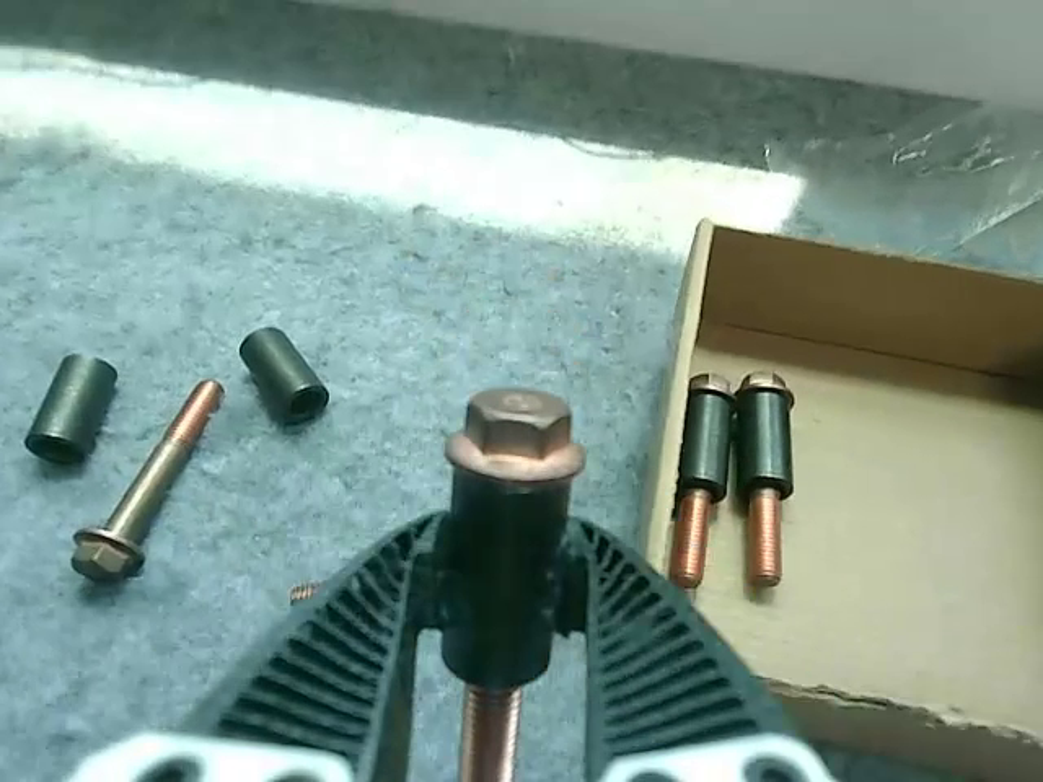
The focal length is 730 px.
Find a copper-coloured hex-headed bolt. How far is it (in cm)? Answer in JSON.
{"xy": [761, 399], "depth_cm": 25.0}
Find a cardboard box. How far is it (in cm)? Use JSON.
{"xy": [897, 639], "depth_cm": 22.0}
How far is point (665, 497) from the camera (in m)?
0.188
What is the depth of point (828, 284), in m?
0.267
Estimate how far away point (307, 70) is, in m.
0.400
